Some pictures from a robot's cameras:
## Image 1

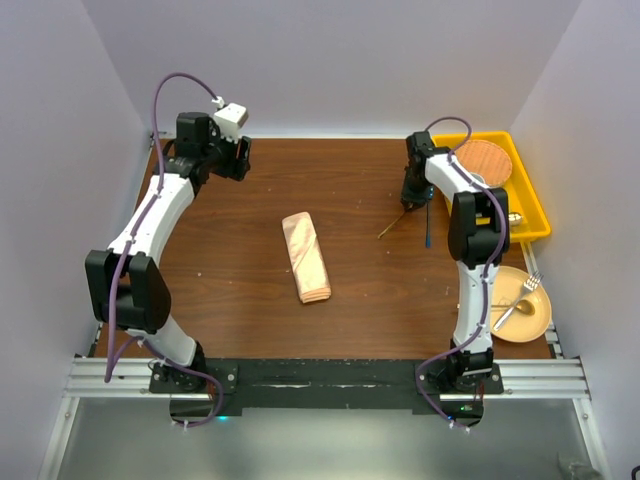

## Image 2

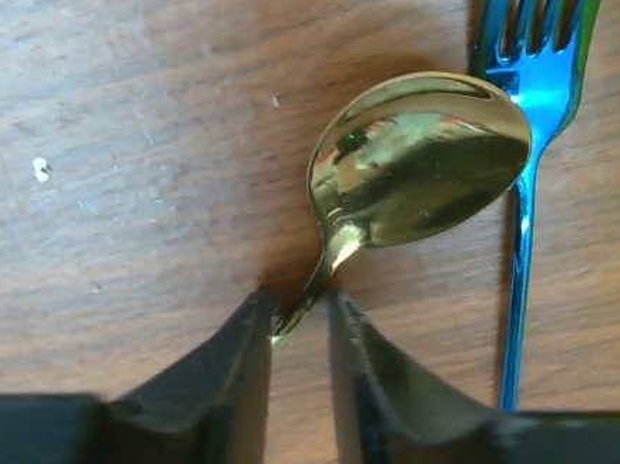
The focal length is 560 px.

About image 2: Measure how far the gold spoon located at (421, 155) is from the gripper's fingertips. 5.6 cm
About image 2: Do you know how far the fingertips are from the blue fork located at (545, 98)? 7.7 cm
